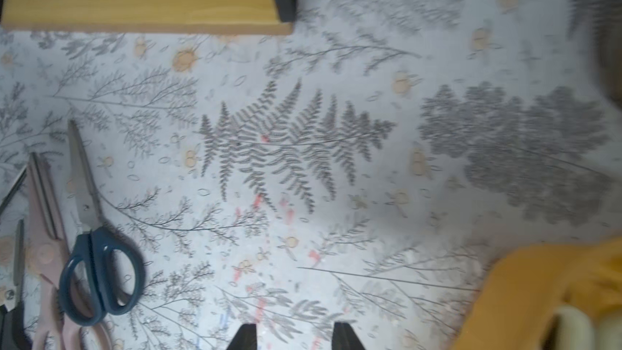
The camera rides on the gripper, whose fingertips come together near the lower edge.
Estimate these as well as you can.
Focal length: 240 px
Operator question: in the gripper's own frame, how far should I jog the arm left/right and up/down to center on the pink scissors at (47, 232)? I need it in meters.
Left 0.219 meters and down 0.034 meters
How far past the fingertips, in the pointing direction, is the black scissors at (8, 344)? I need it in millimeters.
72 millimeters
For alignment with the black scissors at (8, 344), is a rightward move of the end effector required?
No
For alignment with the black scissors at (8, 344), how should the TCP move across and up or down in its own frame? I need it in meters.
Left 0.251 meters and down 0.115 meters
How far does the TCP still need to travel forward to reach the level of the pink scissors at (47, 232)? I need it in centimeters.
11.5 centimeters
